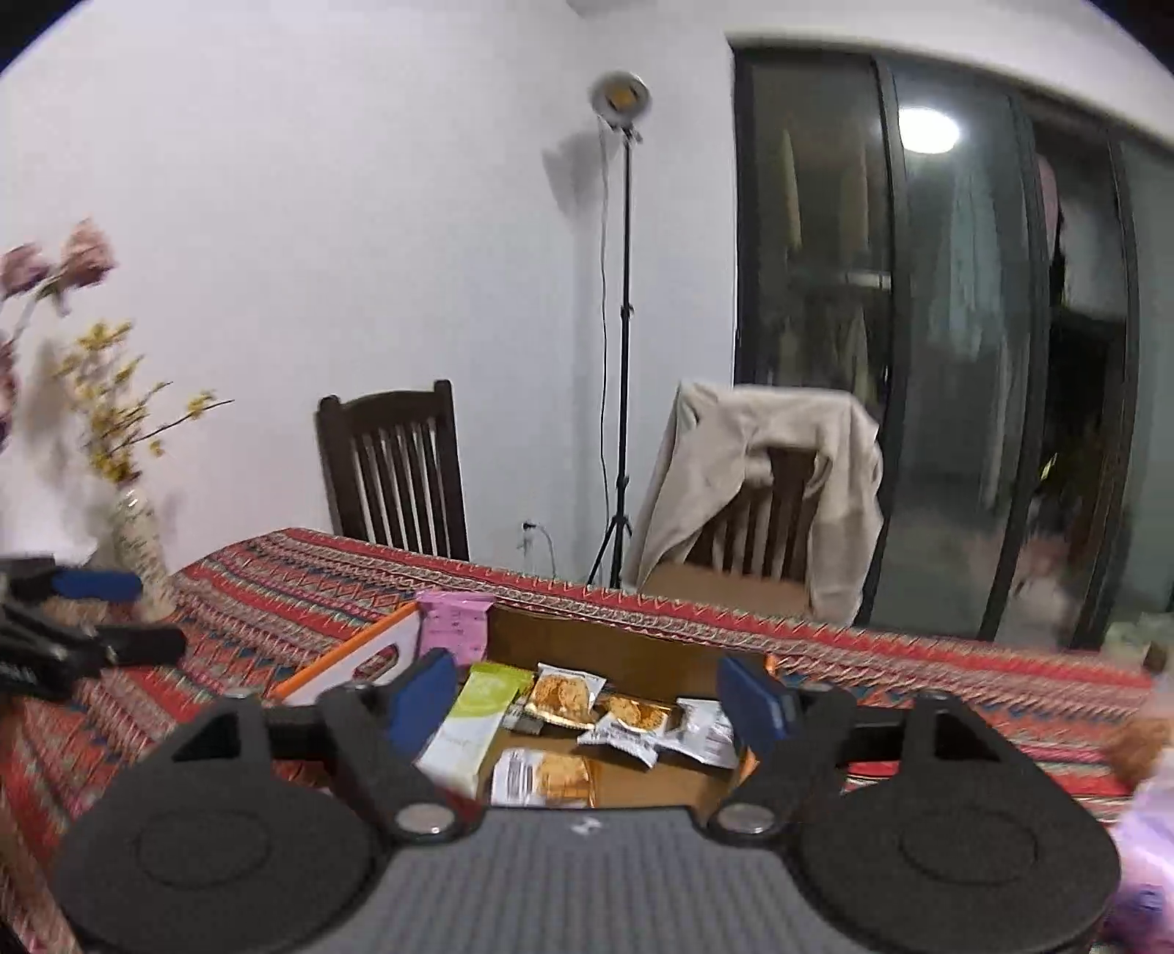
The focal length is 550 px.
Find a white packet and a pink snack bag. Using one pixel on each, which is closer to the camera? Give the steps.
White packet: at (703, 737), depth ≈ 39.2 cm
Pink snack bag: at (454, 624), depth ≈ 48.8 cm
Comparison: 39.2 < 48.8
Answer: white packet
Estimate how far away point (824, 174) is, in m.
1.55
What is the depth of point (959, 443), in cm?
171.6
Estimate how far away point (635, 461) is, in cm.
196.3
